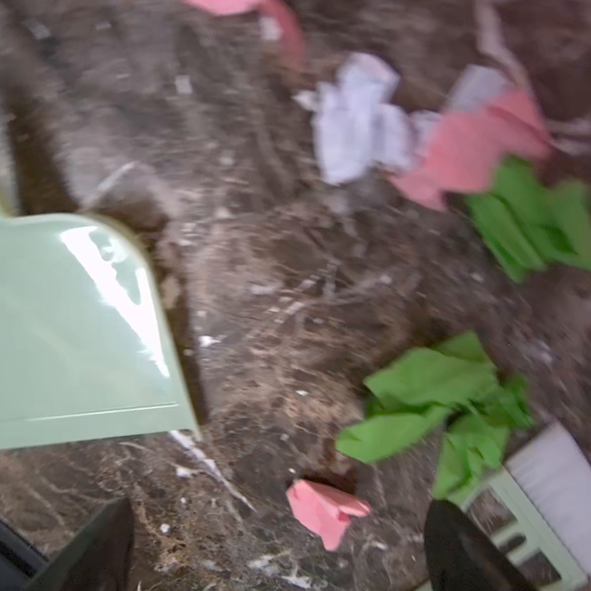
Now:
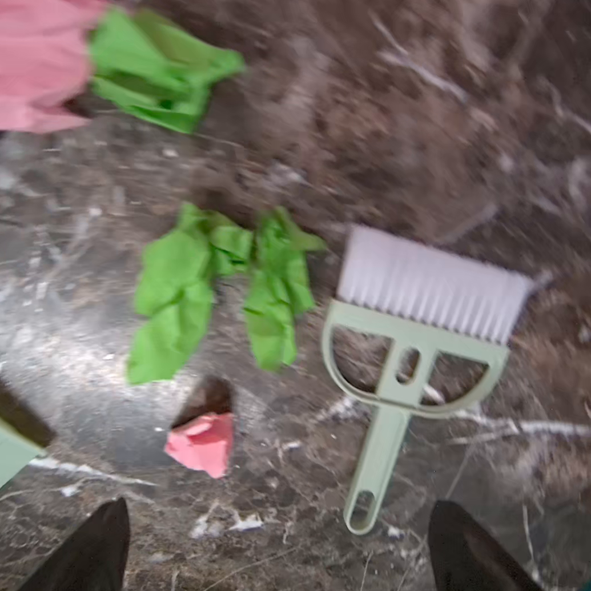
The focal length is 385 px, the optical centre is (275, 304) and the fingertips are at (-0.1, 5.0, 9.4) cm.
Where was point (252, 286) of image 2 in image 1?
[462, 422]
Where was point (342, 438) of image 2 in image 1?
[418, 563]
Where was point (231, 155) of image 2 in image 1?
[518, 310]
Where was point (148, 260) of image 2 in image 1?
[414, 359]
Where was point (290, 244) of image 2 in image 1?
[516, 413]
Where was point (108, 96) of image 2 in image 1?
[478, 208]
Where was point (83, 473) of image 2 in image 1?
[206, 465]
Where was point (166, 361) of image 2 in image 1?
[378, 449]
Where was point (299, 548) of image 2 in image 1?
out of view
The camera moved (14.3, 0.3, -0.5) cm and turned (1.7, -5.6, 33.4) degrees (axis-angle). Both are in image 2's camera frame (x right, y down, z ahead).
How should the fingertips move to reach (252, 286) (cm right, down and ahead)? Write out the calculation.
Same point in image 1: (462, 422)
Lens distortion: small
With the camera's turn undone = (462, 422) rotated by (-1.7, 5.6, -33.4) degrees = (551, 299)
Parallax in x = 551 − 252 = 299 px
Pixels from centre = 551 − 275 = 276 px
Depth = (focal length × move right − pixels from centre × move ahead) / parallax = (385 × 14.3 − 276 × (-0.5)) / 299 = (5505.5 − (-138)) / 299 = 5643.5 / 299 = 18.9 cm
Right of the camera = (x − centre x) × depth / focal length = (252 − 275) × 18.9 / 385 = -1.1 cm
Down from the camera = (y − centre y) × depth / focal length = (286 − 304) × 18.9 / 385 = -0.9 cm
Offset = (right, down, depth) − fingertips = (-1.1, -0.9, 18.9) − (-0.1, 5.0, 9.4) = (-1.0, -5.9, 9.5) cm
Would closing now pinch that exact spot? no
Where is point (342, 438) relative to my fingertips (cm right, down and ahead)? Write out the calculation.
Same point in image 1: (418, 563)
Lens distortion: small
With the camera's turn undone = (418, 563) rotated by (-1.7, 5.6, -33.4) degrees = (598, 452)
Parallax in x = 598 − 342 = 256 px
Pixels from centre = 598 − 275 = 323 px
Depth = (focal length × move right − pixels from centre × move ahead) / parallax = (385 × 14.3 − 323 × (-0.5)) / 256 = (5505.5 − (-161.5)) / 256 = 5667 / 256 = 22.1 cm
Right of the camera ≈ 3.9 cm
Down from the camera ≈ 7.2 cm
Offset = (right, down, depth) − fingertips = (3.9, 7.2, 22.1) − (-0.1, 5.0, 9.4) = (4.0, 2.2, 12.7) cm
Would closing now pinch that exact spot? no
